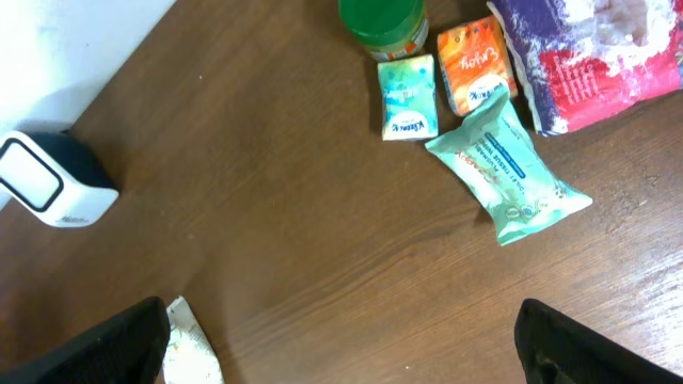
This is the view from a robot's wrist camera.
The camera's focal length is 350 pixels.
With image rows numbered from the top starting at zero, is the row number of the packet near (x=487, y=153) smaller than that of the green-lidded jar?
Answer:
no
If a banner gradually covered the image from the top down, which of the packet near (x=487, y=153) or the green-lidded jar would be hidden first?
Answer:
the green-lidded jar
